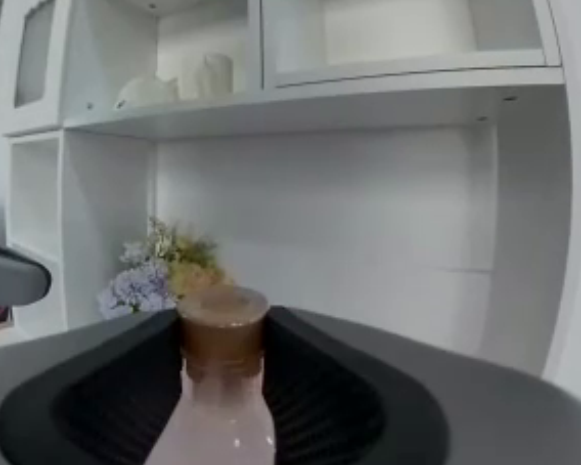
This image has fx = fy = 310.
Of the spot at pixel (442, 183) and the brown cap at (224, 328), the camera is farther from the spot at pixel (442, 183).
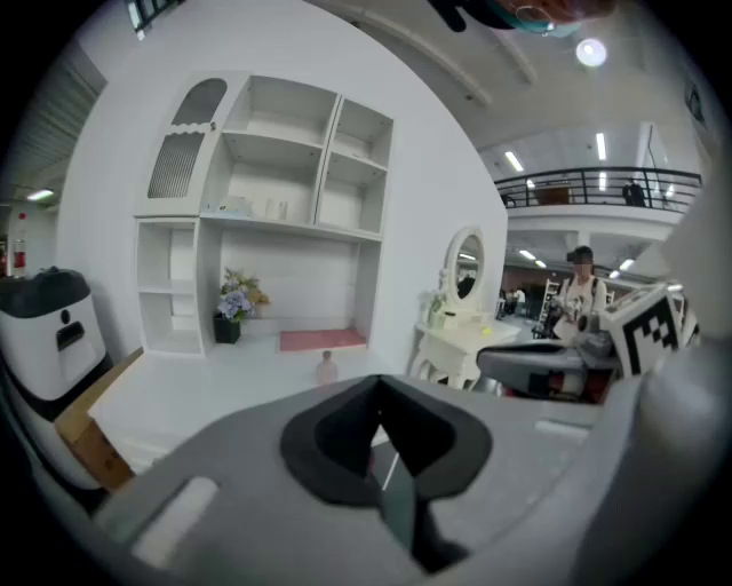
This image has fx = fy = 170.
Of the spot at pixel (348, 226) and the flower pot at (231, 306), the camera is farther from the spot at pixel (348, 226).
